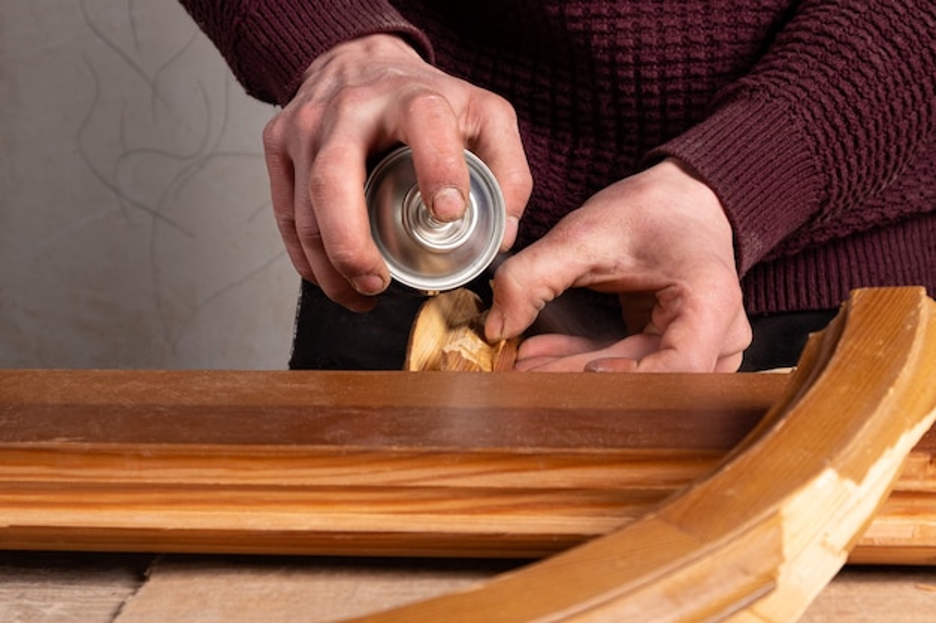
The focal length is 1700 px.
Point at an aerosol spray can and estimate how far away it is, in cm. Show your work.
Location: (431, 236)
Endpoints: (365, 190), (494, 257)
Span in pixels = √((494 − 365)² + (257 − 190)²) = 145 px
Actual span ≈ 6.7 cm
Depth = focal length × actual span / span in pixels = 1700 × 6.7 / 145 = 78.6 cm
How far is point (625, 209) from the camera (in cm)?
81.1
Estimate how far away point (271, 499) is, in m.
0.574
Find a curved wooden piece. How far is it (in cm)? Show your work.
Location: (456, 336)
Endpoints: (413, 324), (516, 354)
Span in pixels = √((516 − 413)² + (354 − 324)²) = 107 px
Actual span ≈ 5.0 cm
Depth = focal length × actual span / span in pixels = 1700 × 5.0 / 107 = 79.4 cm
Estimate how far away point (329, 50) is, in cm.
90.6
